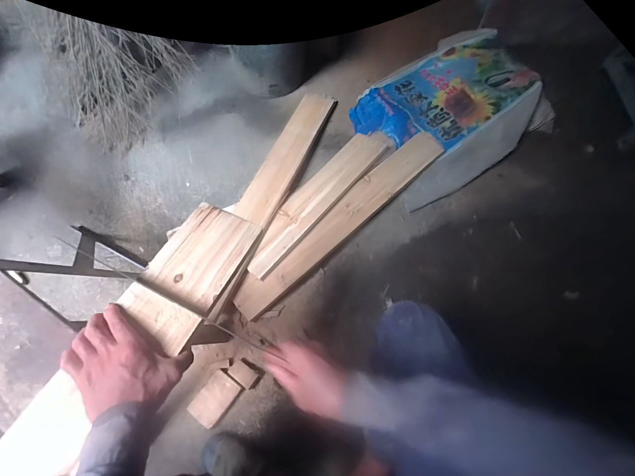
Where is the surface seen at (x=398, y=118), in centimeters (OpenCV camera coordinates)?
(31.1, -45.7, 118.8)

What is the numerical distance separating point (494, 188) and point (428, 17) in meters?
0.887

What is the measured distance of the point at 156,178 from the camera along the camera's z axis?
43.11 inches

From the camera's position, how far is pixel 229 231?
52.3 cm

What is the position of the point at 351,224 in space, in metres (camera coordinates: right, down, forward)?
(0.113, -0.043, 1.021)

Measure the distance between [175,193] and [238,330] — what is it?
1.723 ft

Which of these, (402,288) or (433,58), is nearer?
(402,288)

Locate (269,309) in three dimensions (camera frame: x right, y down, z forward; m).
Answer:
(-0.142, 0.210, 0.908)

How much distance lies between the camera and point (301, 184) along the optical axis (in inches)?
41.62

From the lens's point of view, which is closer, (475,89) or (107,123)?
(107,123)

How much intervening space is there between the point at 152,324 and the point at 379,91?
1181 millimetres

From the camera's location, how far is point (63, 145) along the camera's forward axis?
113.9 centimetres

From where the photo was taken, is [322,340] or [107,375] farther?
[322,340]

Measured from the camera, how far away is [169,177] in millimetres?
1096

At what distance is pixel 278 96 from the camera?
1248 mm

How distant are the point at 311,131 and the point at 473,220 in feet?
2.136

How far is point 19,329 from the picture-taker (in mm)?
448

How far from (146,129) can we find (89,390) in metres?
1.054

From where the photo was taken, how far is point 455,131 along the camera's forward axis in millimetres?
1143

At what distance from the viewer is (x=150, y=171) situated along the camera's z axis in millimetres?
1106

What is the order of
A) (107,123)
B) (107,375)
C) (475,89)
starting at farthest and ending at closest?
(475,89)
(107,123)
(107,375)

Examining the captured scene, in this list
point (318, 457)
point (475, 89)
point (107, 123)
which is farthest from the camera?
point (475, 89)

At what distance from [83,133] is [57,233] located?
1.290 feet
